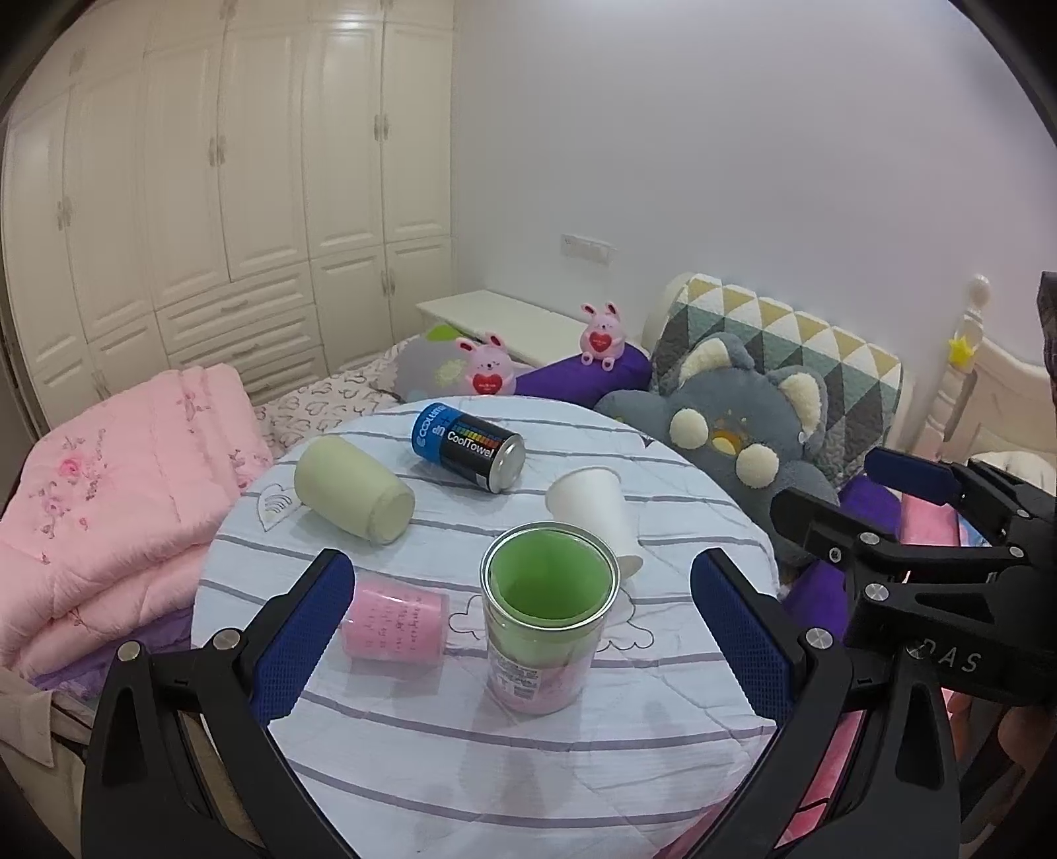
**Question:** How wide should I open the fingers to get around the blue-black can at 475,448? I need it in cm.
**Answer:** 6.0 centimetres

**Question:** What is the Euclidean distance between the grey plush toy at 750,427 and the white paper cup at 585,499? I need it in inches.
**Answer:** 24.3 inches

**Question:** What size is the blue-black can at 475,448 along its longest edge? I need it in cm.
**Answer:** 12.1 centimetres

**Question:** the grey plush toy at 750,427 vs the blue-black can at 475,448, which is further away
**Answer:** the grey plush toy

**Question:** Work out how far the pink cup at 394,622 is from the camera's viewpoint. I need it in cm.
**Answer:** 23.7 centimetres

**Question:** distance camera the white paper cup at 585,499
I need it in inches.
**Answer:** 12.9 inches

